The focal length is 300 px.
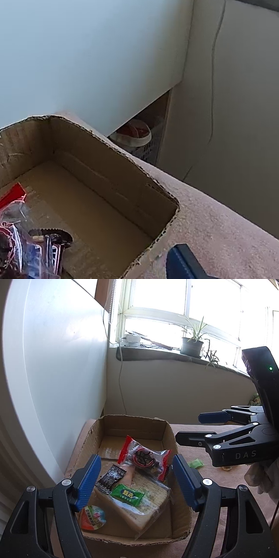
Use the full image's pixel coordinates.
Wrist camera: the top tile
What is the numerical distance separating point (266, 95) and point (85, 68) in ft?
1.33

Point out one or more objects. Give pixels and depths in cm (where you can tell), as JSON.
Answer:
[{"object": "tall white cabinet", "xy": [1, 8], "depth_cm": 26.1}, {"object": "red-ended clear packet", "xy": [6, 246]}, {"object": "cardboard box", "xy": [113, 149], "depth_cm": 25.3}, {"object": "pink cloth", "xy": [269, 252], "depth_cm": 26.2}]

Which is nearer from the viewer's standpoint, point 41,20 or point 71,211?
point 71,211

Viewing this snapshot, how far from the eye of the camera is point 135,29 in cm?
48.3

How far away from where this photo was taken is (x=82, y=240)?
247mm

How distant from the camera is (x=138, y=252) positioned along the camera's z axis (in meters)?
0.25

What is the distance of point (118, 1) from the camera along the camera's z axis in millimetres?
417

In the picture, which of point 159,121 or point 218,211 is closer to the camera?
point 218,211

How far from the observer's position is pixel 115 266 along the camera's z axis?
232 millimetres

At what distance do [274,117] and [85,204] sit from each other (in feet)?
1.67

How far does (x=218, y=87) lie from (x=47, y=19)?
46.1 cm

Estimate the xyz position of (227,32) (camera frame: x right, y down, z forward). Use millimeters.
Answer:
(199, -233, 608)

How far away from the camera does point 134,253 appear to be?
0.25 m

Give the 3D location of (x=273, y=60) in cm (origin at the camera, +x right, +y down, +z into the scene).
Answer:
(28.6, -16.7, 57.5)

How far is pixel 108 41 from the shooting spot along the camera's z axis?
437 millimetres

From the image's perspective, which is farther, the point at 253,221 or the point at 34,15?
the point at 253,221

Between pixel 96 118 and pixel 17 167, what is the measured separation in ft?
0.77

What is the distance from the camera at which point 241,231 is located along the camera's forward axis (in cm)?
27.7
